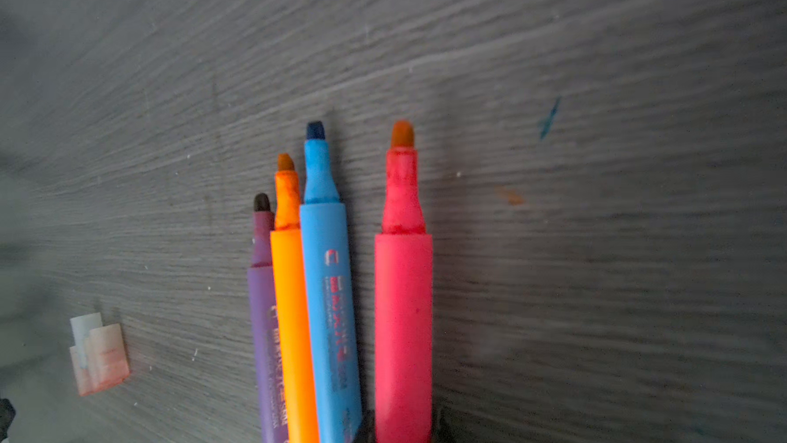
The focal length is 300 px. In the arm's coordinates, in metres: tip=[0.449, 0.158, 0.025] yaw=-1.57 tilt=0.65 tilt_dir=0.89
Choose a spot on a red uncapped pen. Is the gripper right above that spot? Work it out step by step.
Red uncapped pen: at (402, 308)
Going straight down, the gripper lands at: (402, 423)
Offset right in the picture ~ 0.009 m
Offset up in the picture ~ 0.039 m
Picture right, in the arm's axes = (cos(yaw), sin(yaw)) = (cos(-1.57), sin(-1.57)) = (0.001, -1.000)
Picture up, in the arm's axes = (-sin(yaw), cos(yaw)) = (1.000, 0.001)
Move = offset right * picture right + offset up * picture up = 0.009 * (0.001, -1.000) + 0.039 * (1.000, 0.001) = (0.039, -0.009) m
Goal = tip + move = (0.449, 0.158) + (0.039, -0.009) = (0.488, 0.149) m
Length of the move = sqrt(0.039**2 + (-0.009)**2) = 0.040 m
Lined up (within 0.02 m)? 0.040 >= 0.02, so no
